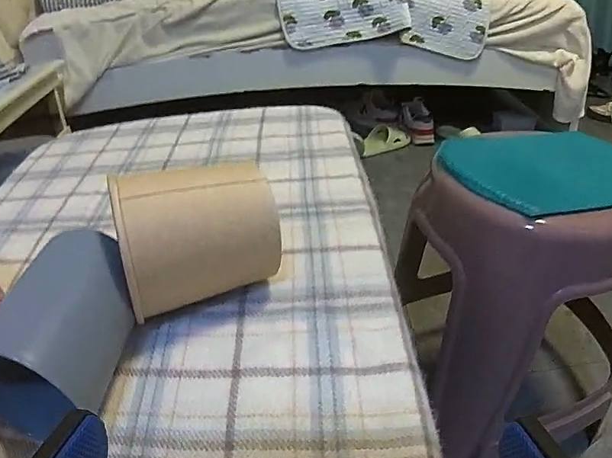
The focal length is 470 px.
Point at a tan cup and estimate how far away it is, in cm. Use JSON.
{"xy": [197, 230], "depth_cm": 23.8}
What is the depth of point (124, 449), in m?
0.21
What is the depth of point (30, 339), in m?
0.18
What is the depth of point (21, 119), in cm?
111.2
